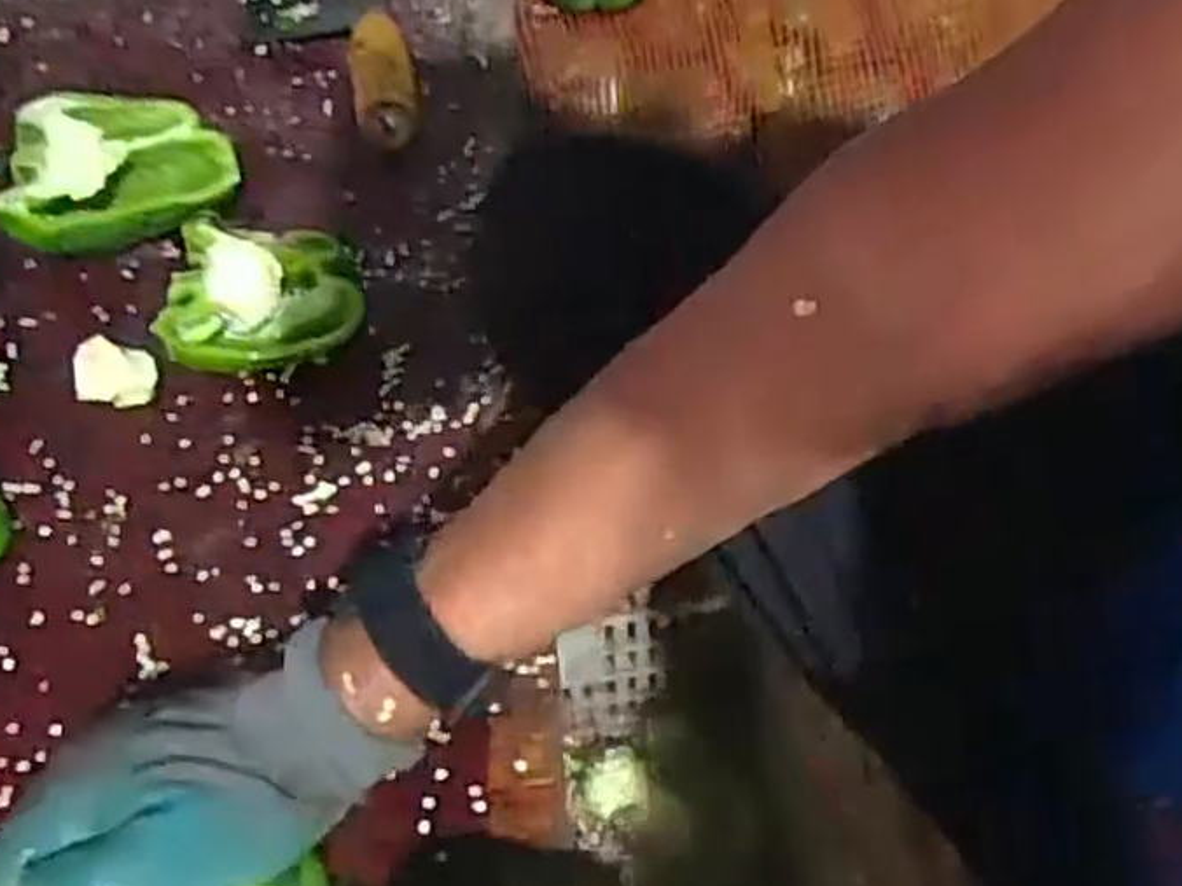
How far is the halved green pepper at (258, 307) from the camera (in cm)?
50.7
